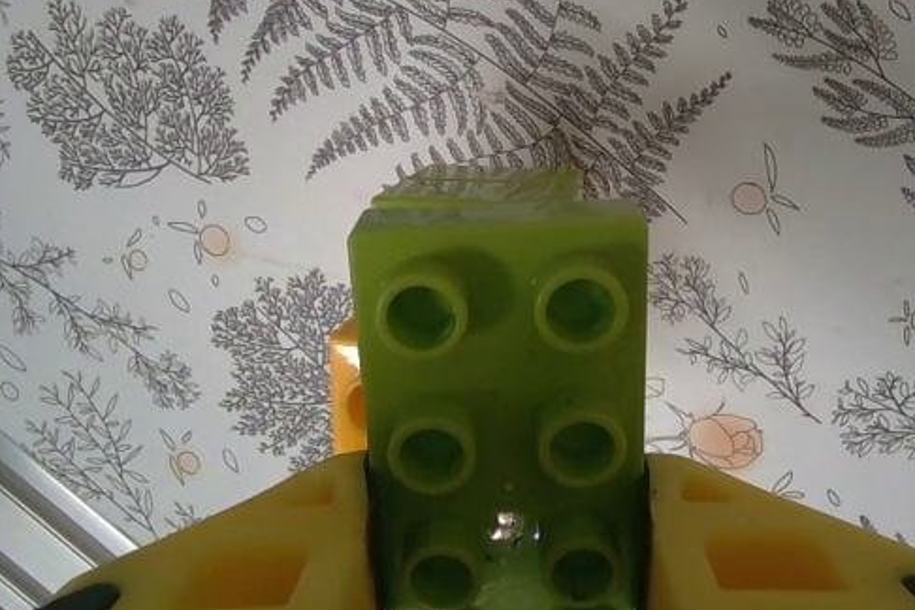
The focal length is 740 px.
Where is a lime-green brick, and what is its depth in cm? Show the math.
Location: (503, 315)
Opposite edges: (369, 431), (642, 431)
Span in pixels = 642 - 369 = 273 px
True span ~ 3.1 cm
Depth = focal length * true span / span in pixels = 740 * 3.1 / 273 = 8.4 cm
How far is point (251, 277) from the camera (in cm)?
20.7
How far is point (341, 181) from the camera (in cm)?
19.7
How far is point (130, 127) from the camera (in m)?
0.20
